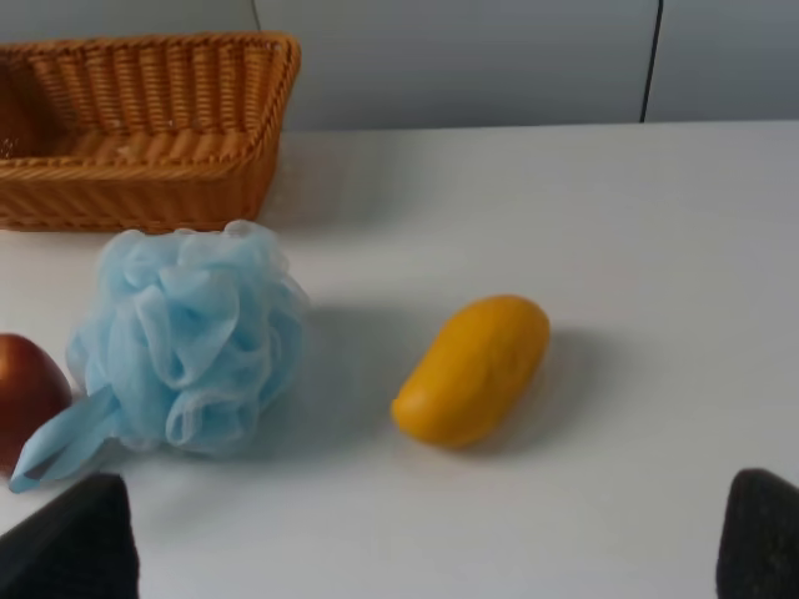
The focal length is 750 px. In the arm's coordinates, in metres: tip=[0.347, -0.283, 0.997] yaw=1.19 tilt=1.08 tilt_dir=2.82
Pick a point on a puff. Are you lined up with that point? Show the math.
Puff: pixel (189, 338)
Going straight down, the gripper lands: below the picture
Gap right in the picture ≈ -0.139 m
Gap up in the picture ≈ 0.194 m
Picture right, in the arm's axes = (cos(yaw), sin(yaw)) = (cos(1.19), sin(1.19)) = (0.372, 0.928)
Picture up, in the arm's axes = (-sin(yaw), cos(yaw)) = (-0.928, 0.372)
Move = gap right · picture right + gap up · picture up = -0.139 · (0.372, 0.928) + 0.194 · (-0.928, 0.372) = (-0.232, -0.057) m
Goal = tip + move = (0.347, -0.283) + (-0.232, -0.057) = (0.115, -0.340) m
Length of the move = √((-0.232)² + (-0.057)²) = 0.239 m
Lined up (within 0.02 m)? 0.239 ≥ 0.02, so no
